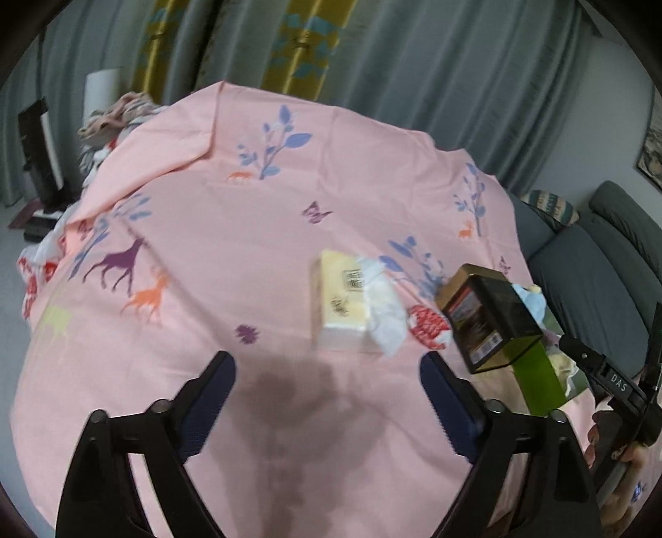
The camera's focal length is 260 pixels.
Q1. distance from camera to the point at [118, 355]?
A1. approximately 18.2 cm

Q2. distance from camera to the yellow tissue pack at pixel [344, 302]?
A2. approximately 27.0 cm

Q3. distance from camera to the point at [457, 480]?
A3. approximately 19.4 cm

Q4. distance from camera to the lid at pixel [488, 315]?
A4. approximately 30.1 cm

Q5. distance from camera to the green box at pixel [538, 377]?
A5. approximately 29.0 cm

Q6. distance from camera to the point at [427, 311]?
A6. approximately 33.5 cm

